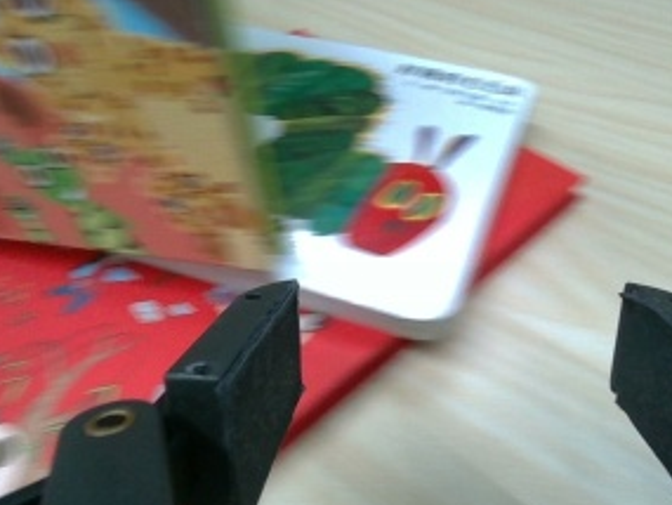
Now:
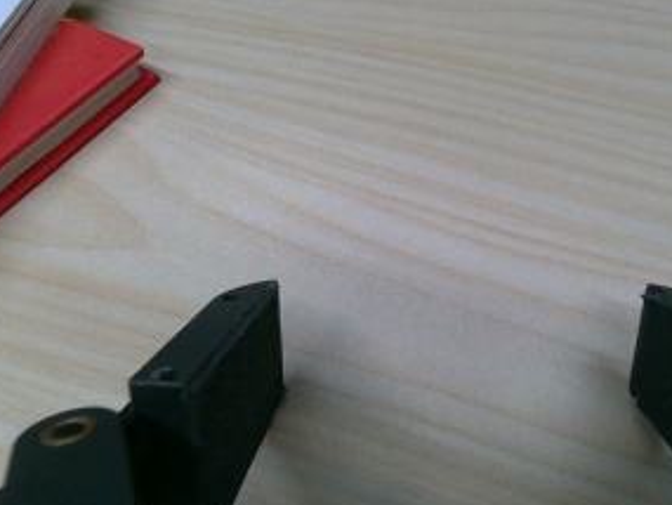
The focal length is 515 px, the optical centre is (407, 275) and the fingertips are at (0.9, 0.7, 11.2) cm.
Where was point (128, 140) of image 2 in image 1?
[565, 240]
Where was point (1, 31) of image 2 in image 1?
[501, 158]
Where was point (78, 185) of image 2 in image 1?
[537, 270]
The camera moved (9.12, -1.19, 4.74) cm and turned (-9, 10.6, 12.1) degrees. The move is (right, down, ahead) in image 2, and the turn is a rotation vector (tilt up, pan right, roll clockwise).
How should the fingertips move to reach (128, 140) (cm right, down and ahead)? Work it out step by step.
In image 1: (565, 240)
Lens distortion: small
Corrected for the turn = (565, 240) rotated by (9, -10.6, -12.1) degrees = (450, 138)
Disparity in x = 450 - 128 = 322 px
Pixels from centre = 450 - 407 = 43 px
Depth = (focal length * move right - pixels from centre * move ahead) / disparity = (515 * 9.12 - 43 * 4.74) / 322 = (4696.8 - 203.82) / 322 = 4492.98 / 322 = 14.0 cm
Right of the camera = (x - centre x) * depth / focal length = (128 - 407) * 14.0 / 515 = -7.6 cm
Down from the camera = (y - centre y) * depth / focal length = (140 - 275) * 14.0 / 515 = -3.7 cm
From the fingertips = (right, down, depth) - fingertips = (-7.6, -3.7, 14.0) - (0.9, 0.7, 11.2) = (-8.5, -4.4, 2.8) cm
Is that point where the fingertips would close? no
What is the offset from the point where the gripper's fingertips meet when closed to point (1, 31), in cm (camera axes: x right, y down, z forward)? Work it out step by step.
In image 1: (501, 158)
Lens distortion: small
Corrected for the turn = (501, 158) rotated by (9, -10.6, -12.1) degrees = (371, 63)
Disparity in x = 371 - 1 = 370 px
Pixels from centre = 371 - 407 = -36 px
Depth = (focal length * move right - pixels from centre * move ahead) / disparity = (515 * 9.12 - (-36) * 4.74) / 370 = (4696.8 - (-170.64)) / 370 = 4867.44 / 370 = 13.2 cm
Right of the camera = (x - centre x) * depth / focal length = (1 - 407) * 13.2 / 515 = -10.4 cm
Down from the camera = (y - centre y) * depth / focal length = (31 - 275) * 13.2 / 515 = -6.3 cm
From the fingertips = (right, down, depth) - fingertips = (-10.4, -6.3, 13.2) - (0.9, 0.7, 11.2) = (-11.3, -7.0, 2.0) cm
Is that point where the fingertips would close? no
